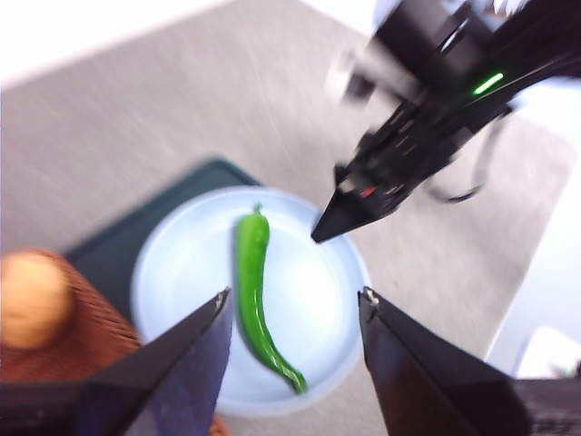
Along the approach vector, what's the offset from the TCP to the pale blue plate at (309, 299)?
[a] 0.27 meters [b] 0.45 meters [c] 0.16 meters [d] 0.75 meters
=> [a]
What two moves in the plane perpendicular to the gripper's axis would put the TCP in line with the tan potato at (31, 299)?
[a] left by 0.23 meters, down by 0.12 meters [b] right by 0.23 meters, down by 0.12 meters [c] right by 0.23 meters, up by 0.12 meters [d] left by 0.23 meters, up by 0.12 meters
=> [a]
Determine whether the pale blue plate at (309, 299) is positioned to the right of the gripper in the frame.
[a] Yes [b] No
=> [a]
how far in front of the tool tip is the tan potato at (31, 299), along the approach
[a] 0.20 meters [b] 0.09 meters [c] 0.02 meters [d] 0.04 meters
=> [a]
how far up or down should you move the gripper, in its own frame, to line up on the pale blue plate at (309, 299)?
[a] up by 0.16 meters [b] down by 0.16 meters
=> [b]
